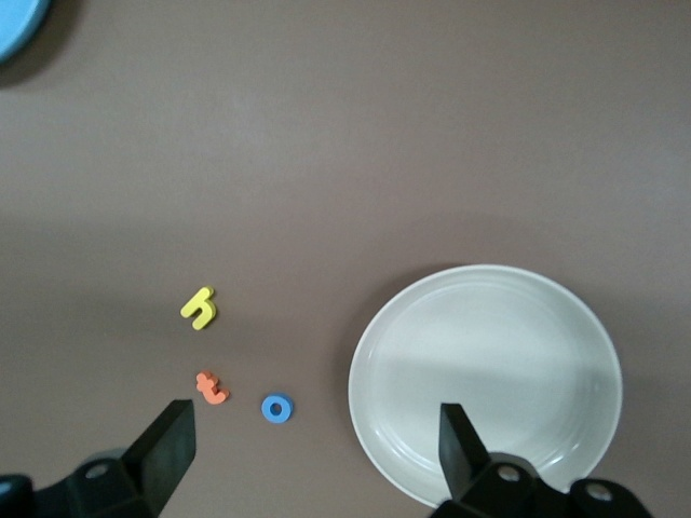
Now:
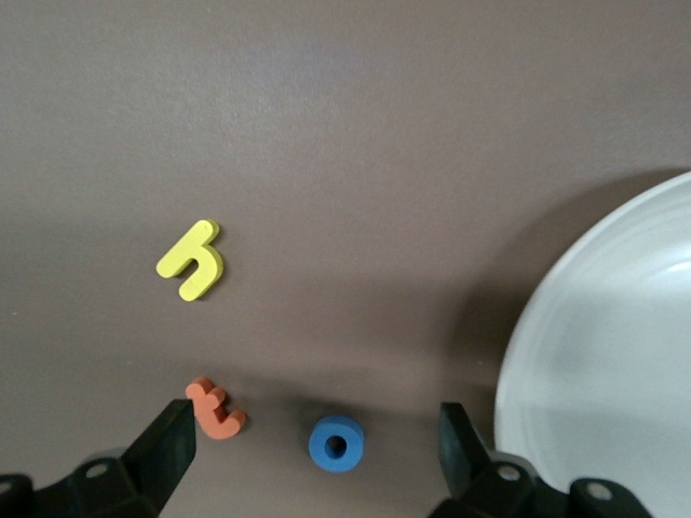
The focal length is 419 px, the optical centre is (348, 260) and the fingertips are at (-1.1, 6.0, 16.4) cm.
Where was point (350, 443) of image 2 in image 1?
[284, 407]
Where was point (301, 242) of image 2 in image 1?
[258, 298]
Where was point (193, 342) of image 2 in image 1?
[200, 351]
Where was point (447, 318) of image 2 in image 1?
[333, 344]
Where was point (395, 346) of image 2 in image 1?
[307, 356]
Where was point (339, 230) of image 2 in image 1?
[278, 292]
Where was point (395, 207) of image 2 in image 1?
[307, 281]
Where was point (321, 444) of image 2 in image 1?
[268, 407]
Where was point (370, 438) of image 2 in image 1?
[295, 404]
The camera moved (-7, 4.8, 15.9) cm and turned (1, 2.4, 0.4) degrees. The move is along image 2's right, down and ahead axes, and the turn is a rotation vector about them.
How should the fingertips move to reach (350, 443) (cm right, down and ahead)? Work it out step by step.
Match in image 1: (284, 407)
Lens distortion: small
Without the rotation = (284, 407) rotated by (-1, -2.4, -0.4) degrees = (267, 417)
Disparity in x = 267 - 350 = -83 px
Pixels from centre = 267 - 348 = -81 px
Depth = (focal length · move right - pixels from centre · move ahead) / disparity = (419 · (-7) - (-81) · 15.9) / (-83) = (-2933 - (-1287.9)) / (-83) = -1645.1 / (-83) = 19.8 cm
Right of the camera = (x - centre x) · depth / focal length = (350 - 348) · 19.8 / 419 = 0.1 cm
Down from the camera = (y - centre y) · depth / focal length = (443 - 260) · 19.8 / 419 = 8.6 cm
Offset = (right, down, depth) - fingertips = (0.1, 8.6, 19.8) - (-1.1, 6.0, 16.4) = (1.2, 2.6, 3.4) cm
Would the fingertips close on that exact spot? no
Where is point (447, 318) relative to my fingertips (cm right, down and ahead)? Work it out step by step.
Match in image 1: (333, 344)
Lens distortion: small
Without the rotation = (333, 344) rotated by (-1, -2.4, -0.4) degrees = (316, 352)
Disparity in x = 316 - 447 = -131 px
Pixels from centre = 316 - 348 = -32 px
Depth = (focal length · move right - pixels from centre · move ahead) / disparity = (419 · (-7) - (-32) · 15.9) / (-131) = (-2933 - (-508.8)) / (-131) = -2424.2 / (-131) = 18.5 cm
Right of the camera = (x - centre x) · depth / focal length = (447 - 348) · 18.5 / 419 = 4.4 cm
Down from the camera = (y - centre y) · depth / focal length = (318 - 260) · 18.5 / 419 = 2.6 cm
Offset = (right, down, depth) - fingertips = (4.4, 2.6, 18.5) - (-1.1, 6.0, 16.4) = (5.5, -3.4, 2.1) cm
Would the fingertips close on that exact spot? no
